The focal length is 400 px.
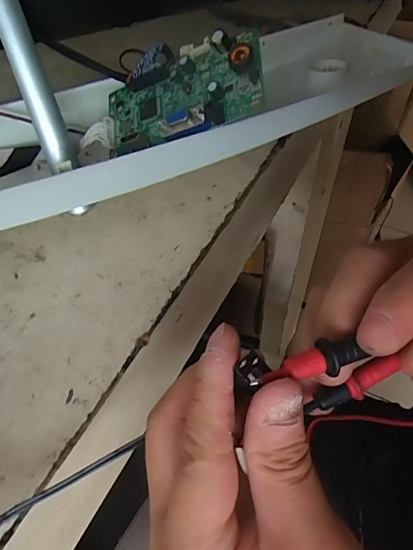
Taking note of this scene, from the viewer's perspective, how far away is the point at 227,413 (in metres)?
0.13

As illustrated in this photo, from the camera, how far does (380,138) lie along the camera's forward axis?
99.6 cm

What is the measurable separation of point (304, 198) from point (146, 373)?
375 mm

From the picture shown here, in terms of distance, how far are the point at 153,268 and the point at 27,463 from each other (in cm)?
12.3

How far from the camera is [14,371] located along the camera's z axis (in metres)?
0.21

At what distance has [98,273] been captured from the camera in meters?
0.25

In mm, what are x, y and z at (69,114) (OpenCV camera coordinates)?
(-102, -120, 294)

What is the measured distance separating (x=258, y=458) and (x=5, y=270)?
199 mm

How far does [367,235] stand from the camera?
824 mm

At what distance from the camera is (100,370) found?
20.8 cm

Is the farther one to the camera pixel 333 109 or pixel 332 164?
pixel 332 164

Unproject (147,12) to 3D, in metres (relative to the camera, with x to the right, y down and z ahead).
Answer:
(-0.042, -0.185, 0.279)

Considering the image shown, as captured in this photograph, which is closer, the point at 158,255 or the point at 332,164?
the point at 158,255

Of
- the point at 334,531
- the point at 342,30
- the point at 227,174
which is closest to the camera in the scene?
the point at 334,531

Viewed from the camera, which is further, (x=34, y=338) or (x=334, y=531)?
(x=34, y=338)

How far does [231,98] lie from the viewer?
0.762 ft

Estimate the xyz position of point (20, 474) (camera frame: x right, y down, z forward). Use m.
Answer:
(-0.084, 0.090, 0.179)

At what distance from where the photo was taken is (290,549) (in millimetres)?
118

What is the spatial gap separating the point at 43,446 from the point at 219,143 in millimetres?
194

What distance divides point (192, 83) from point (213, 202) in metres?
0.08

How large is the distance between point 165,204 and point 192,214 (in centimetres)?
2.2

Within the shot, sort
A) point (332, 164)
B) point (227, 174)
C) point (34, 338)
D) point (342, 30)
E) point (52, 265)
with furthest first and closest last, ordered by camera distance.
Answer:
point (332, 164)
point (342, 30)
point (227, 174)
point (52, 265)
point (34, 338)

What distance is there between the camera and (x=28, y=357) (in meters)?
0.21
